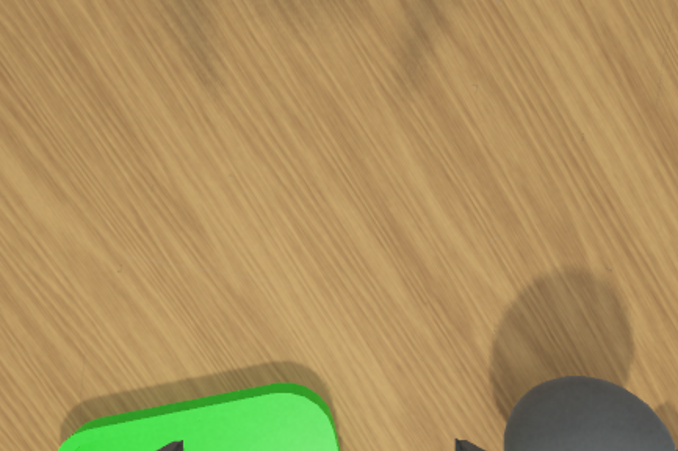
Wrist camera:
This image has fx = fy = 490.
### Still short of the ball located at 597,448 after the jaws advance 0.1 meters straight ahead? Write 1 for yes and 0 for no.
0

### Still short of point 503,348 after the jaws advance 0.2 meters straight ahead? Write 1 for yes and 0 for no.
0

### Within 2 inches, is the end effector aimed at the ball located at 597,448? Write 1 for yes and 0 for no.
0

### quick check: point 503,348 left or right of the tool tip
Confirmed: right.

